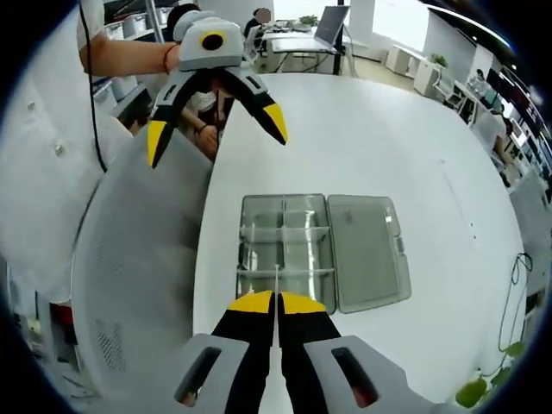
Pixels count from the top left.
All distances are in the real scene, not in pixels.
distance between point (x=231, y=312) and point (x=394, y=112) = 65.5 centimetres.
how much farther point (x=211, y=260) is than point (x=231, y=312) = 17.5 centimetres.
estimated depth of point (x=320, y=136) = 37.1 centimetres.
